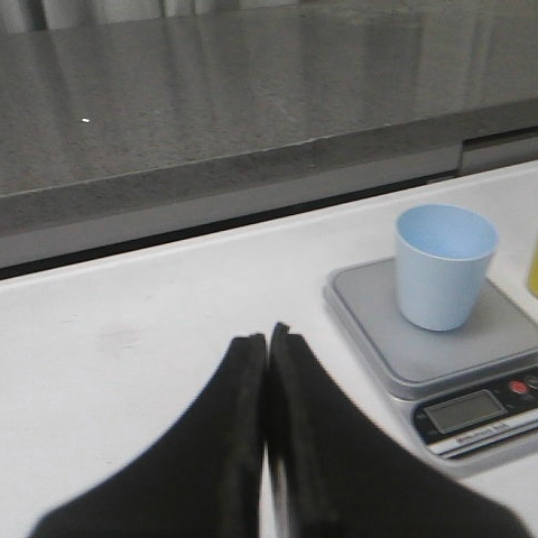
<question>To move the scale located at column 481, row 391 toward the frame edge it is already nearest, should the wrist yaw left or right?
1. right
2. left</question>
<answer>2</answer>
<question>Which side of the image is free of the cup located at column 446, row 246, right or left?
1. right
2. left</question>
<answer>2</answer>
